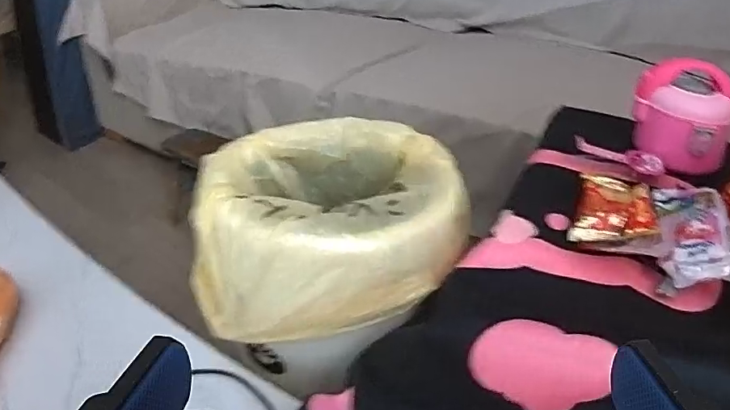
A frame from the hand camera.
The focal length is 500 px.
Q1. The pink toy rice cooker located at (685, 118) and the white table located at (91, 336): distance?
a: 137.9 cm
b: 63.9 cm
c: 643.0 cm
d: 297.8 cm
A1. b

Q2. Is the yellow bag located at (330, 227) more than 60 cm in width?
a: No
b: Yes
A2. a

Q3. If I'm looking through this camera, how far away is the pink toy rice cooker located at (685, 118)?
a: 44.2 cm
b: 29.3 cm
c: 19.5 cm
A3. a

